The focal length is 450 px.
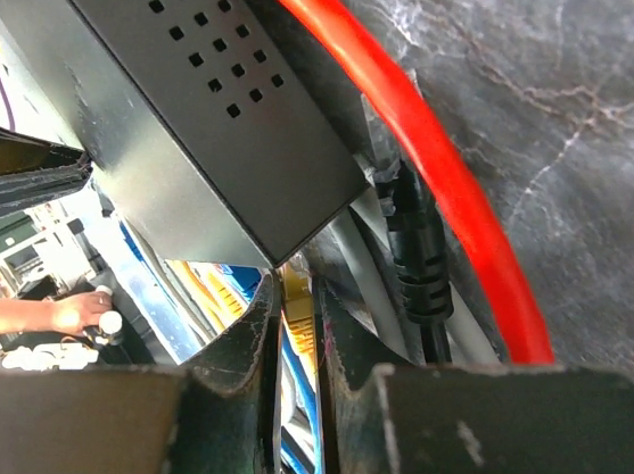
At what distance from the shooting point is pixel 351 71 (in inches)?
2.49

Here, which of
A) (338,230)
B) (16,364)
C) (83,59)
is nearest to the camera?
(83,59)

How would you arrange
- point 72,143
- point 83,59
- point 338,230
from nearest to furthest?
1. point 83,59
2. point 338,230
3. point 72,143

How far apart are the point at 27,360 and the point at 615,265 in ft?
3.44

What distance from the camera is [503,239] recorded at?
2.44 inches

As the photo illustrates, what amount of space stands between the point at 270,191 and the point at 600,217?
0.171ft

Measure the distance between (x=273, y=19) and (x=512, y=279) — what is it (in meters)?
0.07

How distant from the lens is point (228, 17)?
0.262ft

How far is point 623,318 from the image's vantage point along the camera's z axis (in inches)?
2.80

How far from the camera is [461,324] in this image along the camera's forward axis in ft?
0.31

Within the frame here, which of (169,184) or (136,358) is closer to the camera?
(169,184)

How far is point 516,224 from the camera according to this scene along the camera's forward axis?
77mm

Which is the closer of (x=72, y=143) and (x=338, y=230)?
(x=338, y=230)

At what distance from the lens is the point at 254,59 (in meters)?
0.08

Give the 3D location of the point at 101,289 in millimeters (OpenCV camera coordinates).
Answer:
(-488, 119, 996)

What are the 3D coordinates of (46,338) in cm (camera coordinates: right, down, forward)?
(-57.6, 21.5, 92.8)

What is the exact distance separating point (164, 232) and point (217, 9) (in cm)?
8.8

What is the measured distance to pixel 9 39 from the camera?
0.13 metres

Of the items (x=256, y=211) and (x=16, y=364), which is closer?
(x=256, y=211)

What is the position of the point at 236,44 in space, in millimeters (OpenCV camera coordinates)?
(-15, -35, 80)

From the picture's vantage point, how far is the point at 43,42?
0.10 metres

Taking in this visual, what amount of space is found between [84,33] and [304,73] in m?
0.04

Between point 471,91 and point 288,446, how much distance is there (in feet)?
1.15
